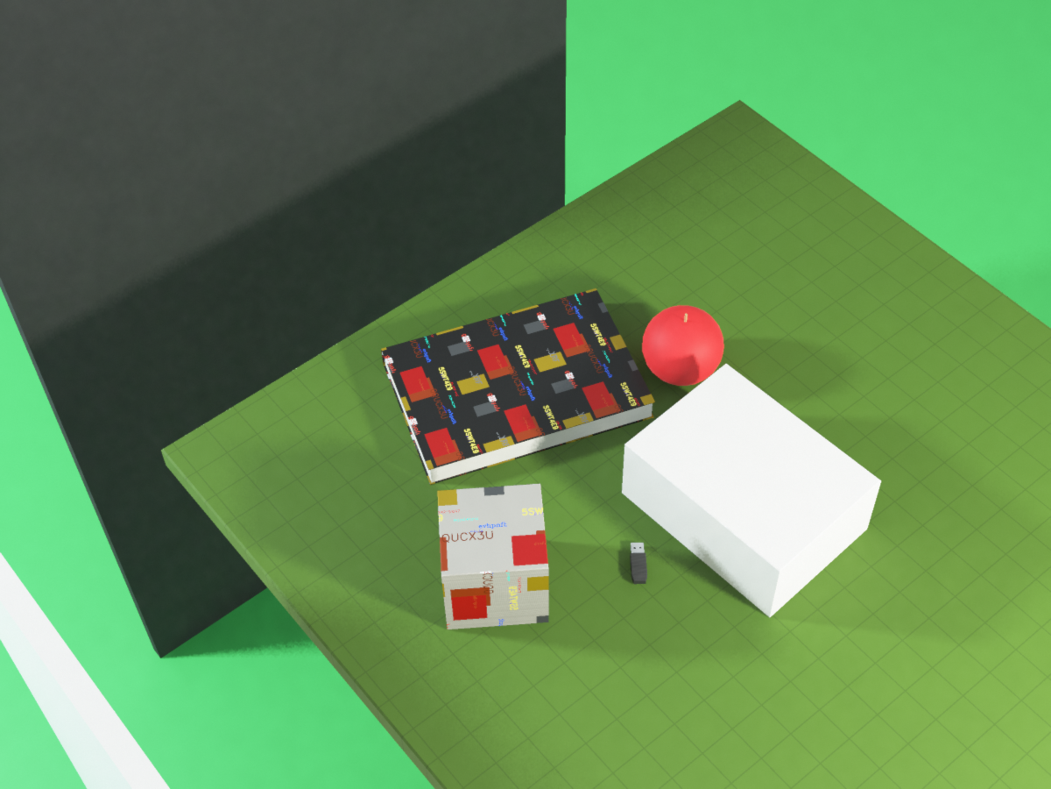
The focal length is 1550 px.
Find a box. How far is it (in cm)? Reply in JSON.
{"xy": [493, 556], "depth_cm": 133.0}
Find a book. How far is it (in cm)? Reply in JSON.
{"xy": [516, 385], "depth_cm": 153.0}
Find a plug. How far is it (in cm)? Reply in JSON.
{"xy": [638, 563], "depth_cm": 142.4}
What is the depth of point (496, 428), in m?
1.498
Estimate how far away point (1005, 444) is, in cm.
150.9
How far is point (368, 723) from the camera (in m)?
2.305
